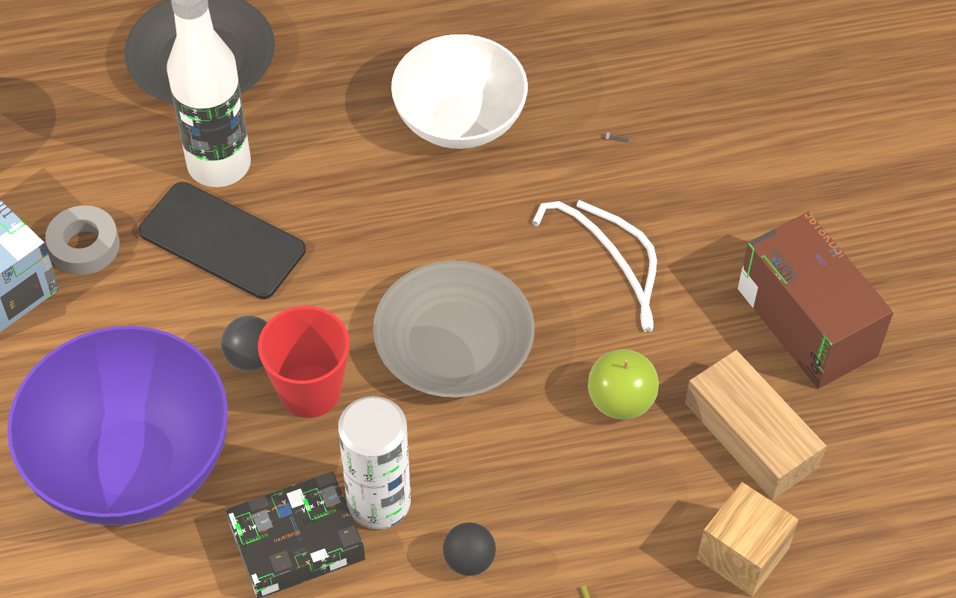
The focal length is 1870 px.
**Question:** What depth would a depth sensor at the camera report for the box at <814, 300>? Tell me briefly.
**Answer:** 158 cm from the camera.

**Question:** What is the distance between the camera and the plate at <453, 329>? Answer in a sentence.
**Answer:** The depth is 164 cm.

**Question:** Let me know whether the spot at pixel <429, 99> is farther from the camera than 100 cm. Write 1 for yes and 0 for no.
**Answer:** 1

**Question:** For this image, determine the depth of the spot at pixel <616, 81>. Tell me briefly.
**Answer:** Looks like 180 cm.

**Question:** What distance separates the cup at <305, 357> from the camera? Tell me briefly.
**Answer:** About 162 cm from the camera.

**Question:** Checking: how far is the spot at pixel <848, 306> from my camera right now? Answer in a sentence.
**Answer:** That's 158 cm.

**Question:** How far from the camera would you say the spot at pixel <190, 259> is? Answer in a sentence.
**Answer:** I'd estimate 168 cm.

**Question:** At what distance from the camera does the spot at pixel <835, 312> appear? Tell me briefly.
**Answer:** Roughly 157 cm from the viewpoint.

